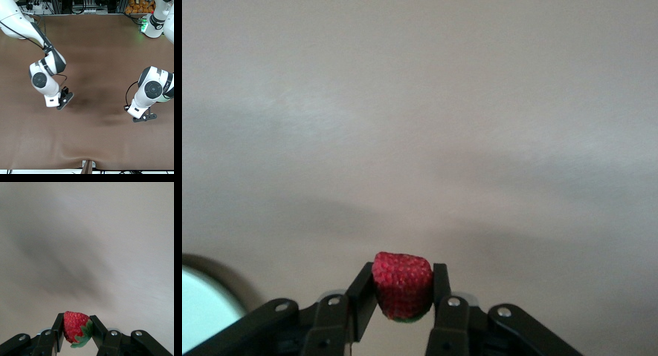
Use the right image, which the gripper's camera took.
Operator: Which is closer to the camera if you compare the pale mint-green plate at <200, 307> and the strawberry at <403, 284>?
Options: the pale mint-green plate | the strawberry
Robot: the strawberry
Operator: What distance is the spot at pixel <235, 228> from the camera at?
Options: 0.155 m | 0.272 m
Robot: 0.272 m
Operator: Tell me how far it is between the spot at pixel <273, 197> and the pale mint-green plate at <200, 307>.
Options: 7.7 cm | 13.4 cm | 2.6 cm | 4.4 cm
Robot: 13.4 cm
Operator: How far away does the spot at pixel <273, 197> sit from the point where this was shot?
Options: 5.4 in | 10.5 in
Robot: 10.5 in
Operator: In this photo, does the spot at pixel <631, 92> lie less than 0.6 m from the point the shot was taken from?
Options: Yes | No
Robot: Yes
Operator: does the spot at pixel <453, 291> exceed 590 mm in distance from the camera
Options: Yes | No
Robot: No
